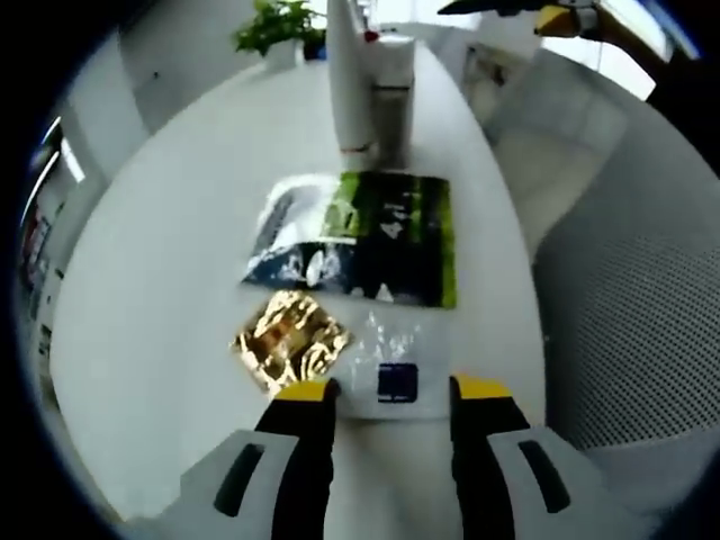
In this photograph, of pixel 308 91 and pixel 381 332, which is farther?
pixel 308 91

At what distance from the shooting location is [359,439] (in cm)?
10.8

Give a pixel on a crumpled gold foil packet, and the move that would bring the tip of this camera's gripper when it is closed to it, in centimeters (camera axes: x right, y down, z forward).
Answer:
[291,336], offset (-5.3, -1.4, 1.1)

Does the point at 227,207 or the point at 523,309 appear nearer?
the point at 523,309

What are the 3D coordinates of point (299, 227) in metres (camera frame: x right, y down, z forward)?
(-0.064, -0.037, 0.172)

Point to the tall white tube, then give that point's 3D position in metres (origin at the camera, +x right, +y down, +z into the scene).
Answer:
(351, 83), at (-0.022, -0.130, 0.121)

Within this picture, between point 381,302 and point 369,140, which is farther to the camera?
point 369,140

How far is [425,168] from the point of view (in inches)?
8.18

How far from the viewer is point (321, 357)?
13.0cm

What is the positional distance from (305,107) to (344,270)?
0.332 meters

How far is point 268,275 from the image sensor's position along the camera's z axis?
154 millimetres

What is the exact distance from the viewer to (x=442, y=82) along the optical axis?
0.370 meters

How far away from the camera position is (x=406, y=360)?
12.9 cm

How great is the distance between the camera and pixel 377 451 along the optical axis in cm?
10.4

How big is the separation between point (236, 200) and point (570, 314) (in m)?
0.308

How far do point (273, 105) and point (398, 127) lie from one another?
35.0cm

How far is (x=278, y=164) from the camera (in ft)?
0.727

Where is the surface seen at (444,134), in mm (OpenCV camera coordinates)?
(73, -170, 243)

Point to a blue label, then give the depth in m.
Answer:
(388, 376), 0.125 m

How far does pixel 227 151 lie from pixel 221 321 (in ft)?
0.872
